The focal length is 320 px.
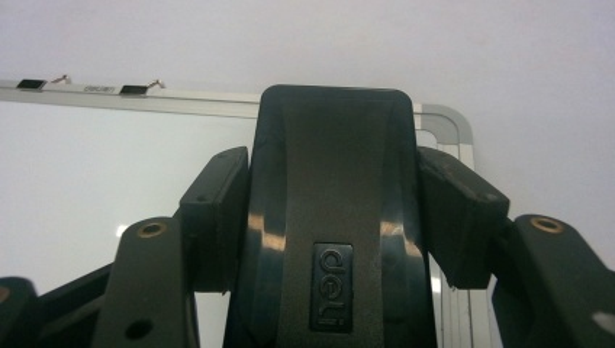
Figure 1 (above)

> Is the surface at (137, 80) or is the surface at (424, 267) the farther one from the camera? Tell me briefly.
That's the surface at (137, 80).
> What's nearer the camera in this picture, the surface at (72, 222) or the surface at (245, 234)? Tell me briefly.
the surface at (245, 234)
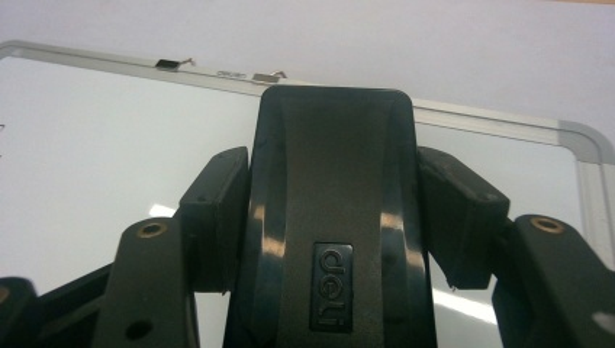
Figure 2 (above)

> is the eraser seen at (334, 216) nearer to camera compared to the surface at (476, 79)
yes
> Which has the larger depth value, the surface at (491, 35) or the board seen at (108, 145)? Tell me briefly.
That's the surface at (491, 35).
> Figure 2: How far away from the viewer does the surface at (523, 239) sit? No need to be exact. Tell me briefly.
Approximately 6 centimeters.
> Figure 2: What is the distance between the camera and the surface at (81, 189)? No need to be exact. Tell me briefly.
Close to 19 centimeters.
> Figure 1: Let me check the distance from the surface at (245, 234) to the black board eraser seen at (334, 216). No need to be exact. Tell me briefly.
I get 2 centimeters.
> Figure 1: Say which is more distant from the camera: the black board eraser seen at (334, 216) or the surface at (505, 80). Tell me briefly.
That would be the surface at (505, 80).
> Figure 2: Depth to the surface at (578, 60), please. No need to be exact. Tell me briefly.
Close to 22 centimeters.
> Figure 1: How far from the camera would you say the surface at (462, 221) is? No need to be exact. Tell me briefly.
Its depth is about 7 centimeters.
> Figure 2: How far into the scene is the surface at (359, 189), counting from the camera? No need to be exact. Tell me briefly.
8 centimeters or so.
